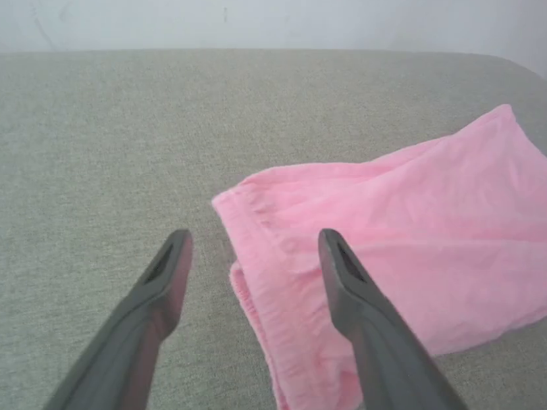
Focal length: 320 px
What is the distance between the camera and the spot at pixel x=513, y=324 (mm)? 186
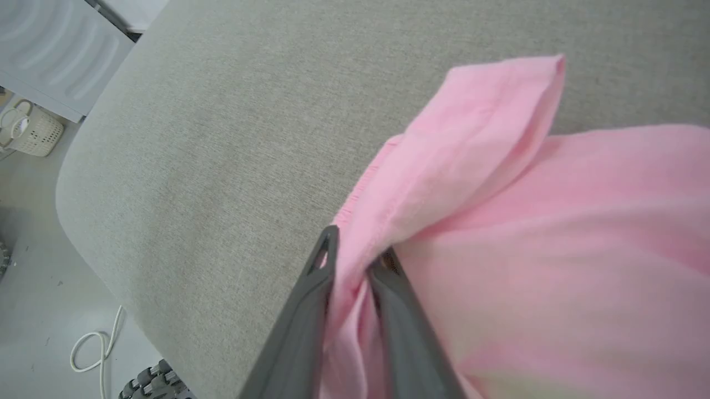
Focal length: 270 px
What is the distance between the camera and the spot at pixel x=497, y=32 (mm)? 169
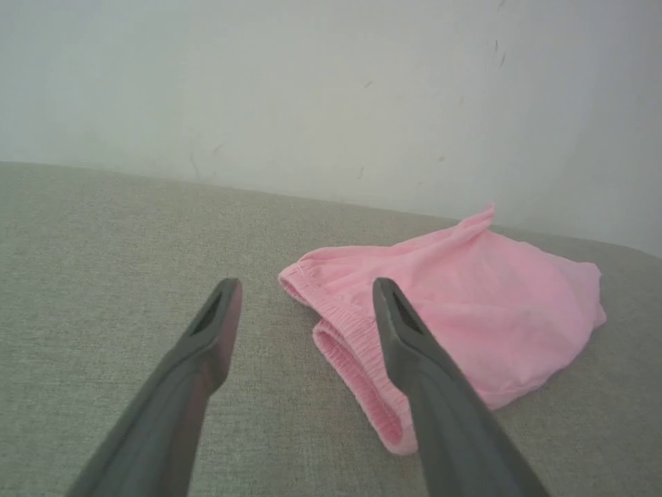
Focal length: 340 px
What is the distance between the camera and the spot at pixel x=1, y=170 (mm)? 343
